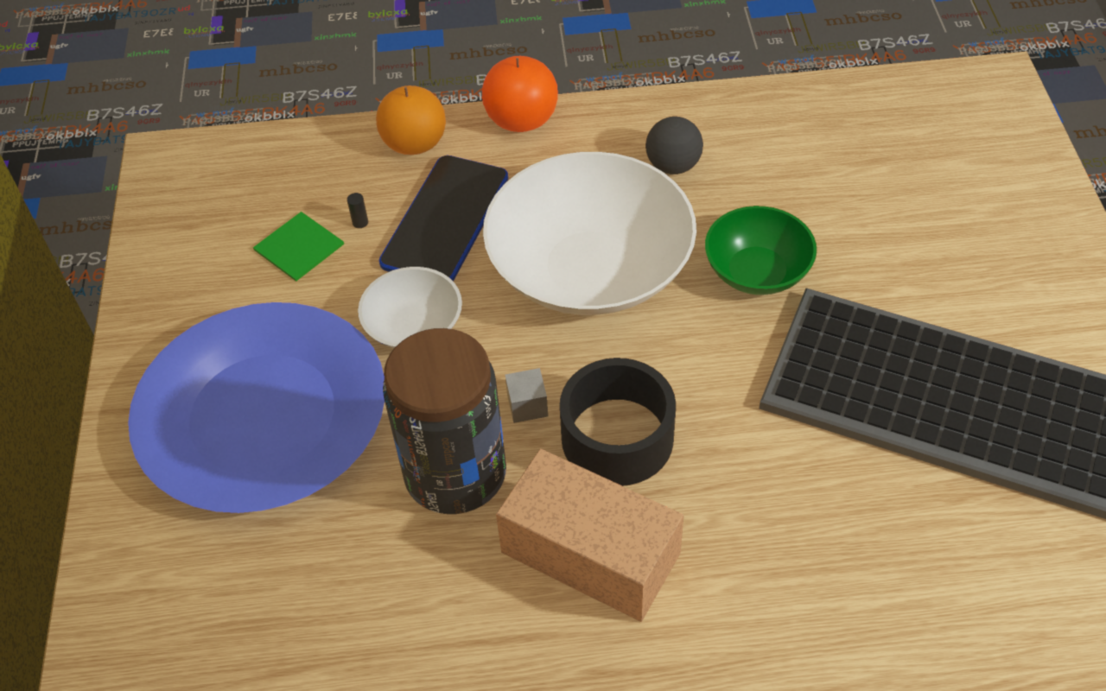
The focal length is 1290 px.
[request] How far into the scene is the tile @ (298, 246), counting from the camera? Measure in millimeters.
[reply] About 1177 mm
[request] How far into the scene is the keyboard @ (945, 399), counting from the camera? Measure in millimeters.
[reply] About 1033 mm
[request] How far into the scene is point (753, 96), counting from the camera? Measure in millimeters.
[reply] About 1284 mm
[request] How far into the scene is point (600, 424), counting from the camera? Measure in millimeters.
[reply] About 1051 mm
[request] How far into the scene is the bowl @ (589, 232), counting from the camera? Measure in millimeters.
[reply] About 1174 mm
[request] How far into the scene is point (244, 306), counting from the camera? Measure in millimeters.
[reply] About 1114 mm
[request] Work out how far point (914, 497) is from the camera's viewpoint. Measure in millimeters.
[reply] About 999 mm
